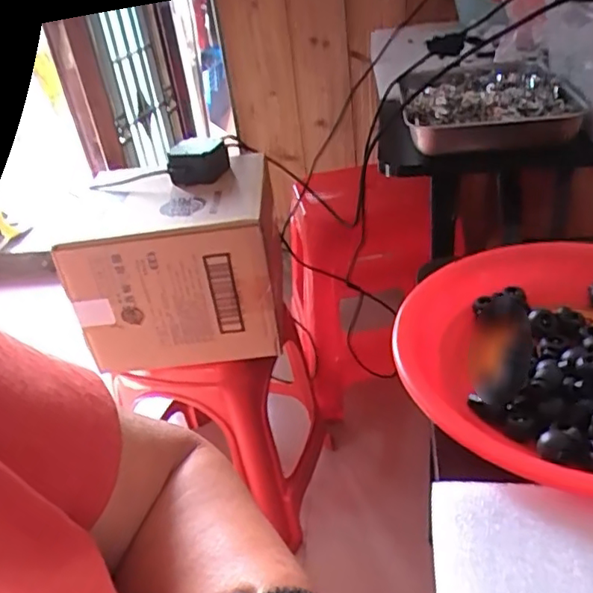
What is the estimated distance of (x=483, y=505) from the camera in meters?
0.288

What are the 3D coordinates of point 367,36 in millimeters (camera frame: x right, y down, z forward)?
(144, -524, 1202)

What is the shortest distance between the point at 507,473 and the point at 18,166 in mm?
2167

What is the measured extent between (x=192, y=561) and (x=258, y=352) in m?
0.618

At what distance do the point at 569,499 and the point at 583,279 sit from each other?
0.205m

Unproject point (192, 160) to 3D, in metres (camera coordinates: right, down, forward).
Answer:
(-0.155, -0.202, 0.886)

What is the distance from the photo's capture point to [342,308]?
120.8 cm

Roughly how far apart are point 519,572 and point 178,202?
26.96 inches

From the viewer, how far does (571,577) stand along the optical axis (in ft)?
0.833

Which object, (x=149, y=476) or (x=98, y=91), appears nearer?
(x=149, y=476)

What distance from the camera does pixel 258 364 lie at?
910 mm

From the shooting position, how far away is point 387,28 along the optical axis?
3.911 feet

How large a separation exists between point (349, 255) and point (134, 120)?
647 mm

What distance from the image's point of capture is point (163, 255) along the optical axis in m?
0.796

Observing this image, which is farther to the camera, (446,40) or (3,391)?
(446,40)

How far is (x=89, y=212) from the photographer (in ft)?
6.794

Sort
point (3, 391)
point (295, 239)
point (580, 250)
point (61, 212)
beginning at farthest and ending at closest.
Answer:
point (61, 212) > point (295, 239) > point (580, 250) > point (3, 391)

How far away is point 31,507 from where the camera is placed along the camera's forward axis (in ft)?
0.737

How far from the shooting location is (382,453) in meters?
1.249

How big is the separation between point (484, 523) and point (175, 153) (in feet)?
2.520

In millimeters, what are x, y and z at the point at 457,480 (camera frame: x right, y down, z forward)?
(81, 93, 301)

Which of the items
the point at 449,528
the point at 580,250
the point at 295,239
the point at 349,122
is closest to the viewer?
the point at 449,528

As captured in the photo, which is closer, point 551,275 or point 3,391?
point 3,391
